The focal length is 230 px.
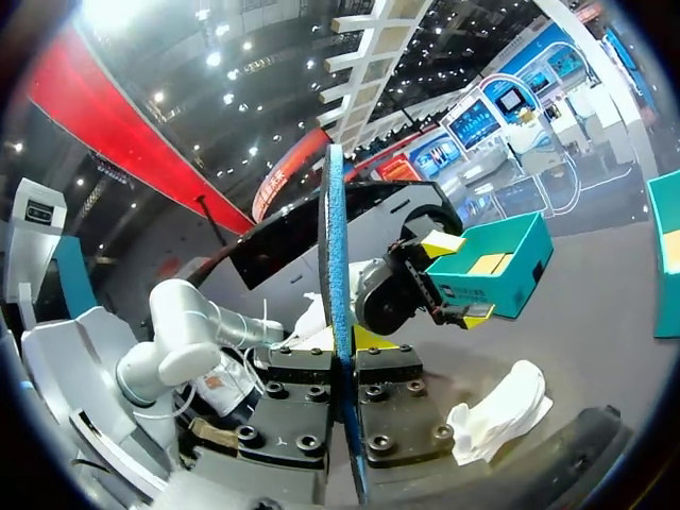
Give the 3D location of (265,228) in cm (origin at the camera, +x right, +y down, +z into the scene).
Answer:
(-94.3, -20.3, 263.6)

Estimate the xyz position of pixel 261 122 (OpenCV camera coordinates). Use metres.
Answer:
(-2.314, -3.532, 5.501)

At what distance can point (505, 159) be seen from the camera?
493.5cm

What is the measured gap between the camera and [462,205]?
19.240 feet

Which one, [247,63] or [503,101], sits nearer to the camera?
[247,63]

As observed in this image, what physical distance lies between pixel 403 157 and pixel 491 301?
811.3cm

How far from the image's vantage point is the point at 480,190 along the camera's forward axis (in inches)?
217.80

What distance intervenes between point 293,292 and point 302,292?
3.92 inches

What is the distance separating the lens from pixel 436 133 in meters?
7.221

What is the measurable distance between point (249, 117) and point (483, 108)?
6873 mm

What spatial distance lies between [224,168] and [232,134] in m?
1.209

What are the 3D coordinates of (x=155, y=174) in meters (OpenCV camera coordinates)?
(-4.556, -1.727, 3.888)

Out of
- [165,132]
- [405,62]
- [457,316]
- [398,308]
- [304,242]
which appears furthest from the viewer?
[405,62]

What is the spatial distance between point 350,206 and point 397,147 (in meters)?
6.339

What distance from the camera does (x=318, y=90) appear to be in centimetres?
561.2

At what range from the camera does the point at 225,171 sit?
20.140 feet

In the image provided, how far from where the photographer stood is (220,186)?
6.404m

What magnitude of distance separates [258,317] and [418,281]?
8.264 ft

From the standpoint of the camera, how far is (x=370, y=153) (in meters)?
7.803

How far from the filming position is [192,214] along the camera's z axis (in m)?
5.870

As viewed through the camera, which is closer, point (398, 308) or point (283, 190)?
point (398, 308)

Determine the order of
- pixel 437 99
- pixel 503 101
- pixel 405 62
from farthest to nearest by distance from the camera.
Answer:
1. pixel 437 99
2. pixel 405 62
3. pixel 503 101

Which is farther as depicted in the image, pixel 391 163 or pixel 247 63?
pixel 391 163
